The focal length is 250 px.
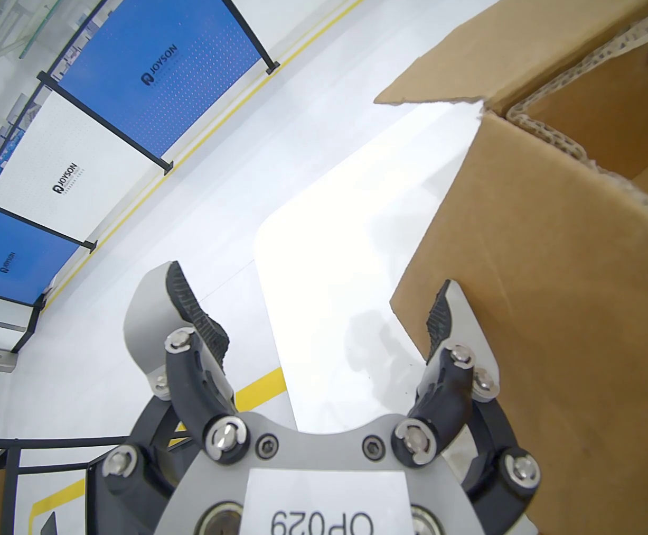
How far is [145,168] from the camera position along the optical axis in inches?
97.46

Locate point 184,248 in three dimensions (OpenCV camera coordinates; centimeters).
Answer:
(-102.7, -14.2, 181.9)

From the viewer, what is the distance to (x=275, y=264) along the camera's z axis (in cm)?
65.0

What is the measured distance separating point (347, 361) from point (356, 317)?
8.5cm

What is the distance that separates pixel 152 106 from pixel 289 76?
4.077 ft

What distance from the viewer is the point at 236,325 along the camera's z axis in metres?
1.317

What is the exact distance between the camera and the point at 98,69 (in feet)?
5.936

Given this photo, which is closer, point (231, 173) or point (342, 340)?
point (342, 340)

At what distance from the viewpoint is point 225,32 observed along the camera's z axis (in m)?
1.939

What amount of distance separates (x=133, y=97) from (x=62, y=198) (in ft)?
4.328

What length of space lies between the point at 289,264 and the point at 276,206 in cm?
96.4

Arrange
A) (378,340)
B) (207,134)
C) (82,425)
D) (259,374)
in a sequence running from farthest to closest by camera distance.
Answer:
(207,134) → (82,425) → (259,374) → (378,340)

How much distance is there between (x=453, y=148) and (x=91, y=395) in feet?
8.573

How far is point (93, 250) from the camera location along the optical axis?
9.005ft

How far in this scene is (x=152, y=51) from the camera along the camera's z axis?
185.8 centimetres

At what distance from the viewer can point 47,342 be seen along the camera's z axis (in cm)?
243.9

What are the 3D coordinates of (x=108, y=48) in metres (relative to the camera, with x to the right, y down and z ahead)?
(-1.650, -1.678, 1.745)

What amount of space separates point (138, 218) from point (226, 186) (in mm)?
1236

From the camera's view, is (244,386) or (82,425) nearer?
(244,386)

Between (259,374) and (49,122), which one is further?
(49,122)

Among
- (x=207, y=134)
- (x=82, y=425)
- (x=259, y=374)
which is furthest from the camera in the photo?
(x=207, y=134)

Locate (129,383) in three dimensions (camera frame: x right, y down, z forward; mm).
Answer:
(-1276, 756, 1561)

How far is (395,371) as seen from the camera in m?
0.425
